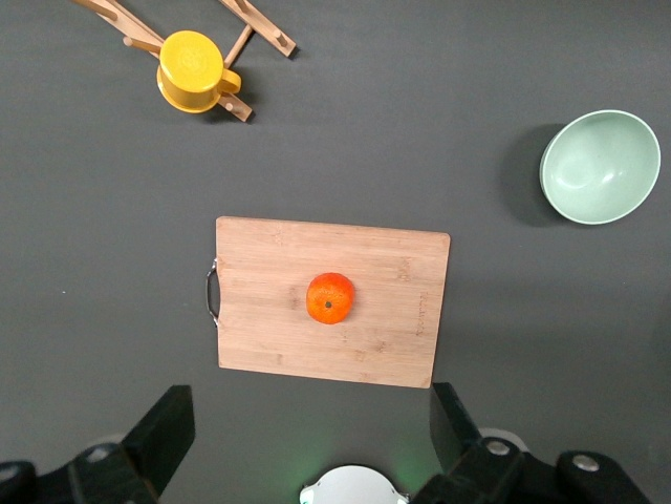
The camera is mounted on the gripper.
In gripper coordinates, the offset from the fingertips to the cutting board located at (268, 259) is 9.1 cm left, 2.0 cm up and 42.6 cm forward.
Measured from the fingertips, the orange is 37.0 cm away.
